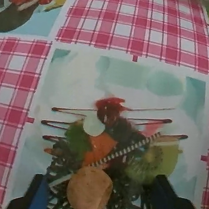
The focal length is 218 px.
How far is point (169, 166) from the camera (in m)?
0.12
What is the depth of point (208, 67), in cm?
14.3
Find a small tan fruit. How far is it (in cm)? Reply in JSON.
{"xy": [89, 196], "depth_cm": 10.1}
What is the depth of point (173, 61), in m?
0.14
